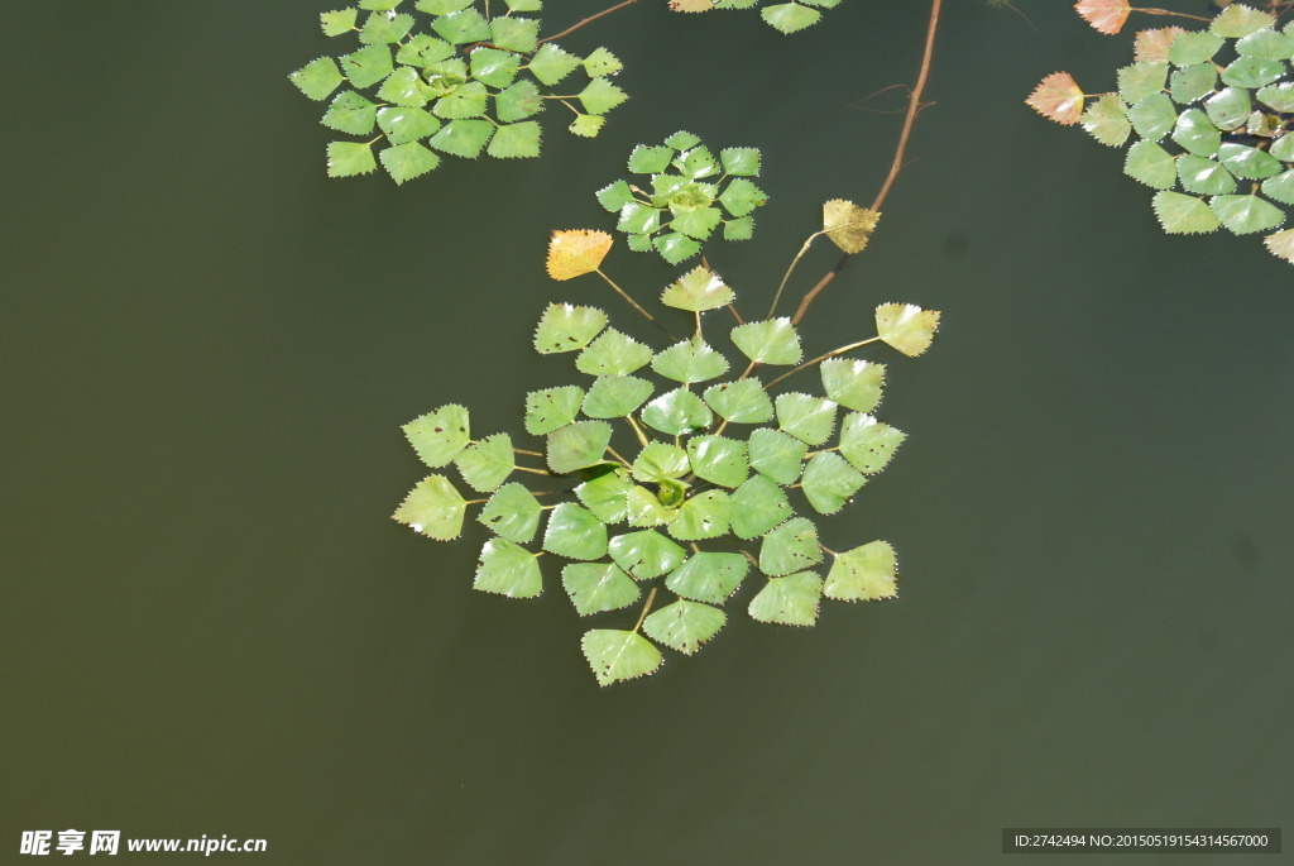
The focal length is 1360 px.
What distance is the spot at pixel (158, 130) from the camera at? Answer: ~0.889 metres
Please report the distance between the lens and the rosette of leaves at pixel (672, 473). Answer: ~0.730 metres
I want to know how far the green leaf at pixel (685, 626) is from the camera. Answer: ~0.696 metres
